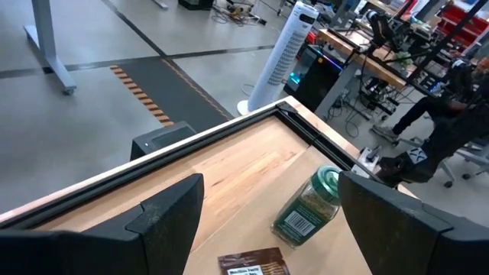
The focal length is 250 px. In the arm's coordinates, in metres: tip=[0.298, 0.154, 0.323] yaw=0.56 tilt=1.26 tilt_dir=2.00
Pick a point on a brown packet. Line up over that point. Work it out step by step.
Brown packet: at (260, 262)
Where the gripper would land: below the image
Error right in the image ~ 0.079 m
Error up in the image ~ 0.053 m
Image right, in the arm's axes = (cos(yaw), sin(yaw)) = (cos(0.56), sin(0.56)) = (0.847, 0.531)
Image up, in the arm's axes = (-sin(yaw), cos(yaw)) = (-0.531, 0.847)
Move = error right * image right + error up * image up = 0.079 * (0.847, 0.531) + 0.053 * (-0.531, 0.847) = (0.039, 0.087) m
New position = tip + move = (0.298, 0.154) + (0.039, 0.087) = (0.337, 0.241) m
Distance to move = sqrt(0.039**2 + 0.087**2) = 0.095 m
Lined up to begin with (within 0.02 m)? 0.095 >= 0.02, so no
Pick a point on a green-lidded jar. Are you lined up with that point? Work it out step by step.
Green-lidded jar: at (311, 207)
Where the gripper would land: below the image
Error right in the image ~ 0.106 m
Error up in the image ~ 0.085 m
Image right, in the arm's axes = (cos(yaw), sin(yaw)) = (cos(0.56), sin(0.56)) = (0.847, 0.531)
Image up, in the arm's axes = (-sin(yaw), cos(yaw)) = (-0.531, 0.847)
Move = error right * image right + error up * image up = 0.106 * (0.847, 0.531) + 0.085 * (-0.531, 0.847) = (0.045, 0.128) m
New position = tip + move = (0.298, 0.154) + (0.045, 0.128) = (0.343, 0.282) m
Distance to move = sqrt(0.045**2 + 0.128**2) = 0.136 m
Lined up (within 0.02 m)? 0.136 >= 0.02, so no
